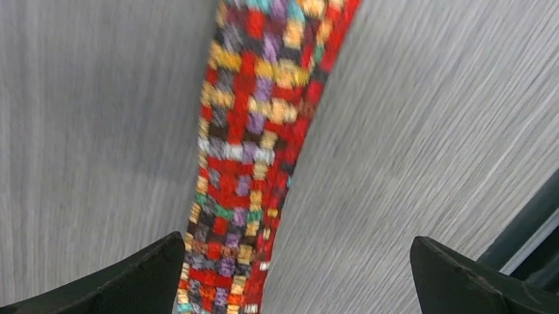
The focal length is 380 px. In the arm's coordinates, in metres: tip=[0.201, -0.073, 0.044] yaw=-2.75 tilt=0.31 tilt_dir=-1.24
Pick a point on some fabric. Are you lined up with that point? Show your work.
Fabric: pixel (286, 12)
Where the gripper would land: (300, 193)
Offset right in the picture ~ -0.004 m
Offset up in the picture ~ 0.080 m
Picture right, in the arm's axes = (cos(yaw), sin(yaw)) = (cos(-2.75), sin(-2.75)) = (-0.924, -0.382)
Picture up, in the arm's axes = (-sin(yaw), cos(yaw)) = (0.382, -0.924)
Move = offset right * picture right + offset up * picture up = -0.004 * (-0.924, -0.382) + 0.080 * (0.382, -0.924) = (0.034, -0.072) m
Goal = tip + move = (0.201, -0.073) + (0.034, -0.072) = (0.235, -0.145) m
Distance to move = sqrt(0.034**2 + (-0.072)**2) = 0.080 m
Lined up (within 0.02 m)? 0.080 >= 0.02, so no
